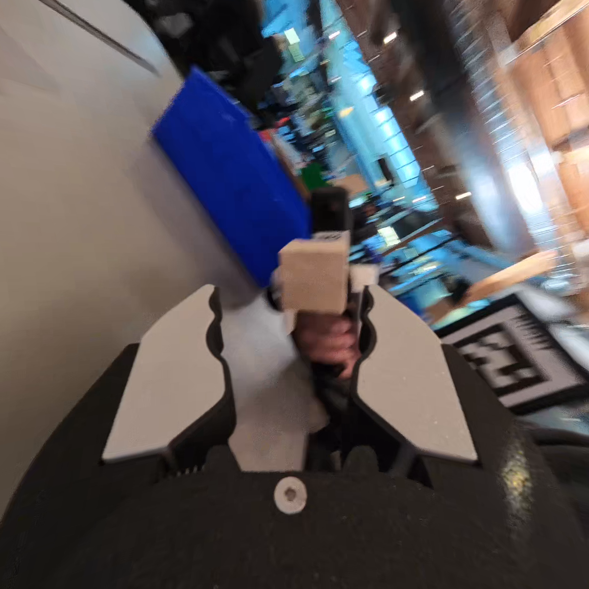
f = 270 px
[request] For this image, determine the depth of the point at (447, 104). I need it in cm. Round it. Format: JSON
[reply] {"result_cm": 353}
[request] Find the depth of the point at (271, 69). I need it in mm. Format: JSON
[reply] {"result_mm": 2081}
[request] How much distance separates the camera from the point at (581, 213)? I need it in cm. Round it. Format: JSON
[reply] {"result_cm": 346}
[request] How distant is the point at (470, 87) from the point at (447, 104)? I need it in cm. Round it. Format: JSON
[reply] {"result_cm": 29}
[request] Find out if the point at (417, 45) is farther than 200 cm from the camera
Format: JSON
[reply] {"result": true}
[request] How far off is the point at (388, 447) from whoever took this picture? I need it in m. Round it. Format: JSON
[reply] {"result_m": 0.06}
